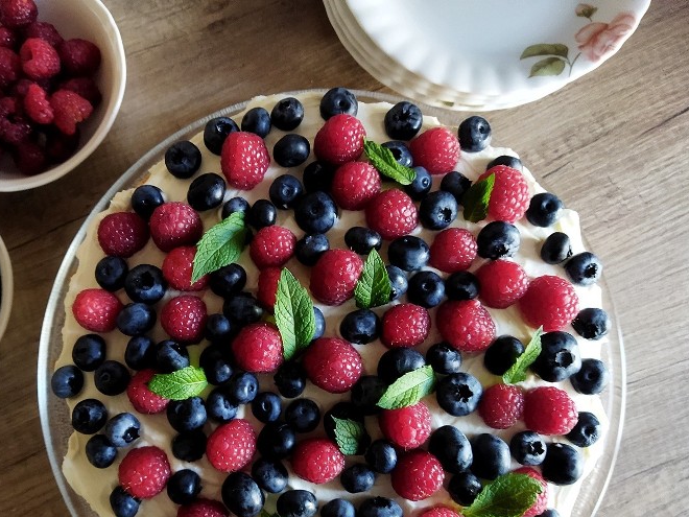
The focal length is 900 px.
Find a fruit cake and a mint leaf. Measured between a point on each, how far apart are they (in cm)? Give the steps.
Fruit cake: pixel (335, 363), depth ≈ 40.3 cm
Mint leaf: pixel (293, 314), depth ≈ 40.2 cm
Gap across the image ≈ 2.9 cm
Depth gap = 40.3 − 40.2 = 0.1 cm
Total distance = √(gap across the image² + depth gap²) = √(2.9² + 0.1²) = 2.9 cm
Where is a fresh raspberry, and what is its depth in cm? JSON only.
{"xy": [333, 365], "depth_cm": 40.3}
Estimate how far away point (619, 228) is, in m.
0.52
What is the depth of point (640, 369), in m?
0.51
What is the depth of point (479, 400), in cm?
42.0
